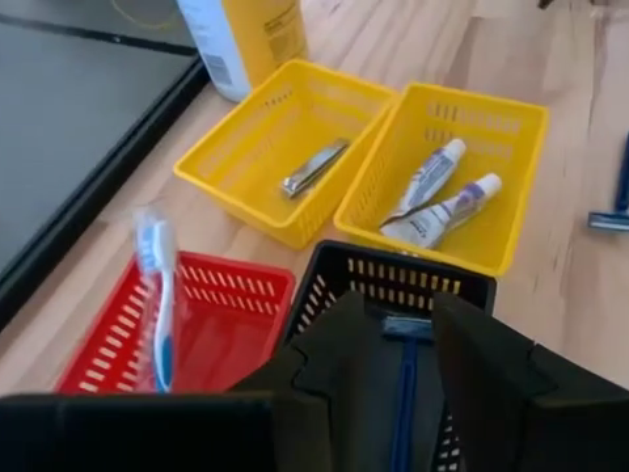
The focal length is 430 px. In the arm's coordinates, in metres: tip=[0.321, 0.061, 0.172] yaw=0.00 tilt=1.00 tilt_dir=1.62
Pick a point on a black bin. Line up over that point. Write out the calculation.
Black bin: pixel (397, 279)
Going straight down, the gripper lands at: (402, 449)
Error right in the picture ≈ 0.002 m
Error up in the picture ≈ 0.094 m
Picture right, in the arm's axes = (cos(yaw), sin(yaw)) = (cos(0.00), sin(0.00)) = (1.000, 0.000)
Picture up, in the arm's axes = (-sin(yaw), cos(yaw)) = (0.000, 1.000)
Move = error right * picture right + error up * picture up = 0.002 * (1.000, 0.000) + 0.094 * (0.000, 1.000) = (0.002, 0.094) m
New position = tip + move = (0.321, 0.061) + (0.002, 0.094) = (0.323, 0.155) m
Distance to move = sqrt(0.002^2 + 0.094^2) = 0.094 m
Lined up already (within 0.02 m)? 0.094 >= 0.02, so no
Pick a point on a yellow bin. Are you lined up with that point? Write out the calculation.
Yellow bin: pixel (438, 113)
Going straight down, the gripper lands at: (402, 449)
Error right in the picture ≈ 0.044 m
Error up in the picture ≈ 0.245 m
Picture right, in the arm's axes = (cos(yaw), sin(yaw)) = (cos(0.00), sin(0.00)) = (1.000, 0.000)
Picture up, in the arm's axes = (-sin(yaw), cos(yaw)) = (0.000, 1.000)
Move = error right * picture right + error up * picture up = 0.044 * (1.000, 0.000) + 0.245 * (0.000, 1.000) = (0.044, 0.245) m
New position = tip + move = (0.321, 0.061) + (0.044, 0.245) = (0.365, 0.306) m
Distance to move = sqrt(0.044^2 + 0.245^2) = 0.249 m
Lined up (within 0.02 m)? 0.249 >= 0.02, so no
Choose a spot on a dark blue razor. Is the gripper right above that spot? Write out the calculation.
Dark blue razor: pixel (621, 222)
Going straight down, the gripper lands at: (402, 449)
Error right in the picture ≈ 0.167 m
Error up in the picture ≈ 0.144 m
Picture right, in the arm's axes = (cos(yaw), sin(yaw)) = (cos(0.00), sin(0.00)) = (1.000, 0.000)
Picture up, in the arm's axes = (-sin(yaw), cos(yaw)) = (0.000, 1.000)
Move = error right * picture right + error up * picture up = 0.167 * (1.000, 0.000) + 0.144 * (0.000, 1.000) = (0.167, 0.144) m
New position = tip + move = (0.321, 0.061) + (0.167, 0.144) = (0.488, 0.205) m
Distance to move = sqrt(0.167^2 + 0.144^2) = 0.221 m
Lined up (within 0.02 m)? 0.221 >= 0.02, so no
